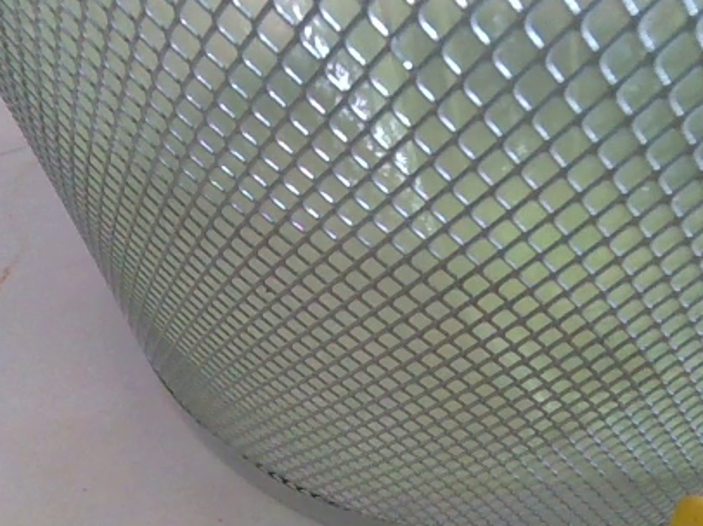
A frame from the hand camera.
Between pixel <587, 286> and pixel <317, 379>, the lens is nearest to pixel <587, 286>.
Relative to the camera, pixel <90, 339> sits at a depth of 19.6 centimetres.
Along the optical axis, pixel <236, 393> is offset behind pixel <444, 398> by 2.5 centimetres.
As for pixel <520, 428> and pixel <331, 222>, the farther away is pixel <520, 428>.
